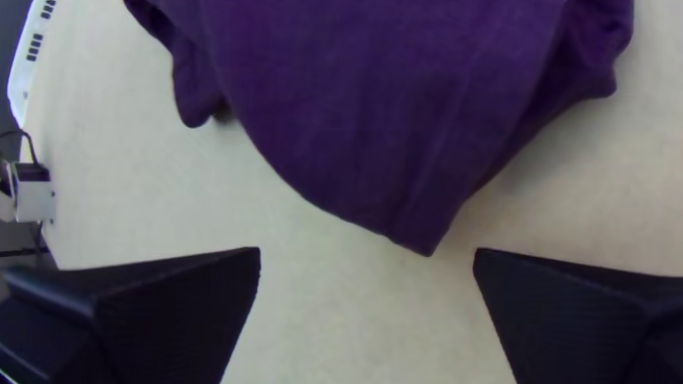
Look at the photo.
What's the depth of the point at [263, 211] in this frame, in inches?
It's 7 inches away.
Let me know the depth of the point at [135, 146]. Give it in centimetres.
Roughly 23 centimetres.
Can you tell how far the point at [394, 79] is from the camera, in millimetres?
Depth: 89 millimetres.
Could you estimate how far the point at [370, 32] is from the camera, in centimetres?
I'd estimate 9 centimetres.
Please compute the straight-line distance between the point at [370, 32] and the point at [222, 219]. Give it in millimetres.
Just about 140 millimetres.
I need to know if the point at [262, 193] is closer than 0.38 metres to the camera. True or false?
true
